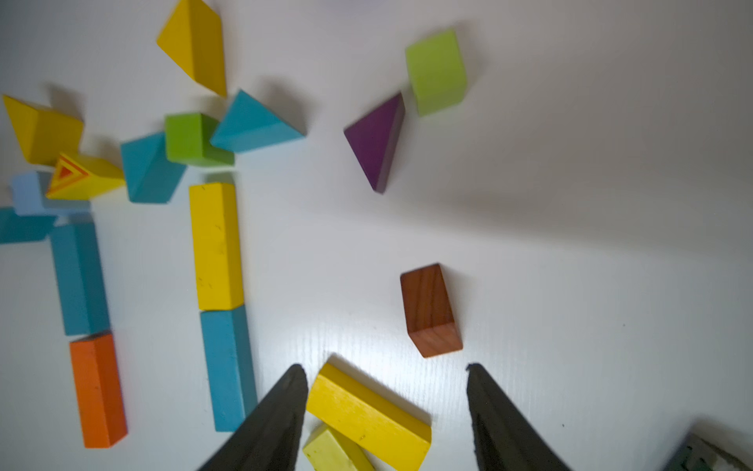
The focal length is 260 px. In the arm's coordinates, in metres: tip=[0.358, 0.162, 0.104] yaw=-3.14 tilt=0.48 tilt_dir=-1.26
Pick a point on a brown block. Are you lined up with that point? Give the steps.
Brown block: at (432, 331)
Going straight down, the gripper lands at: (401, 311)
Gap right in the picture ~ 0.021 m
Gap up in the picture ~ -0.008 m
Picture right, in the arm's axes = (cos(yaw), sin(yaw)) = (cos(-3.14), sin(-3.14)) = (-1.000, -0.002)
Picture up, in the arm's axes = (-sin(yaw), cos(yaw)) = (0.002, -1.000)
Move = gap right * picture right + gap up * picture up = 0.021 * (-1.000, -0.002) + (-0.008) * (0.002, -1.000) = (-0.021, 0.008) m
Goal = tip + move = (0.358, 0.162) + (-0.021, 0.008) = (0.337, 0.170) m
Length of the move = sqrt((-0.021)**2 + 0.008**2) = 0.022 m
Lined up (within 0.02 m)? 0.022 >= 0.02, so no
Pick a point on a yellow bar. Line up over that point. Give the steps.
Yellow bar: at (213, 198)
Going straight down, the gripper lands at: (401, 311)
Gap right in the picture ~ -0.144 m
Gap up in the picture ~ 0.071 m
Picture right, in the arm's axes = (cos(yaw), sin(yaw)) = (cos(-3.14), sin(-3.14)) = (-1.000, -0.002)
Picture up, in the arm's axes = (-sin(yaw), cos(yaw)) = (0.002, -1.000)
Move = gap right * picture right + gap up * picture up = -0.144 * (-1.000, -0.002) + 0.071 * (0.002, -1.000) = (0.144, -0.071) m
Goal = tip + move = (0.358, 0.162) + (0.144, -0.071) = (0.502, 0.091) m
Length of the move = sqrt(0.144**2 + (-0.071)**2) = 0.161 m
Lined up before moving (within 0.02 m)? 0.161 >= 0.02, so no
